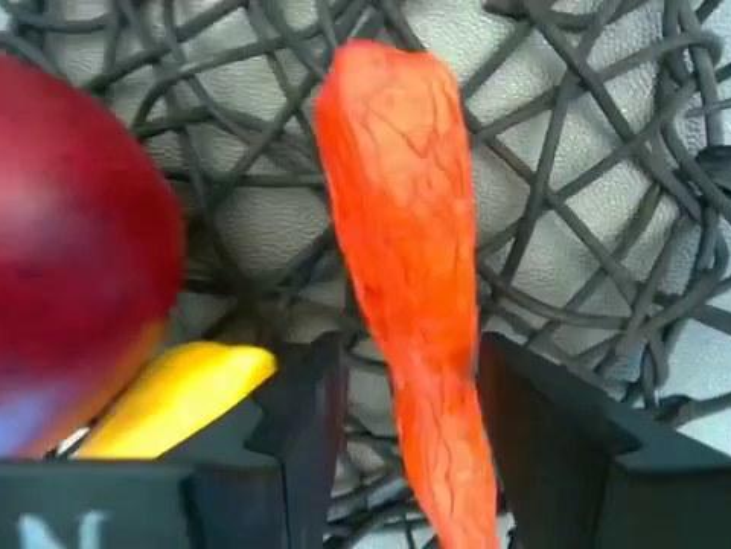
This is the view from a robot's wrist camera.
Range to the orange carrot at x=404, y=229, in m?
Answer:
It's roughly 0.099 m from the lens.
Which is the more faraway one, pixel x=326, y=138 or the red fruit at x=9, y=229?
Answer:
Pixel x=326, y=138 lies farther out.
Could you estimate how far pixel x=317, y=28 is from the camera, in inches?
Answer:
Pixel x=317, y=28 sits about 5.0 in away.
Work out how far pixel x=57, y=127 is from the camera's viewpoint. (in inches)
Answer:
I'd estimate 3.2 in.
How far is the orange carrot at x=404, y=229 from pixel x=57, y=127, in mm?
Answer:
Approximately 65 mm.
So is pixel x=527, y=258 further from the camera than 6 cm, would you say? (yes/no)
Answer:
Yes.
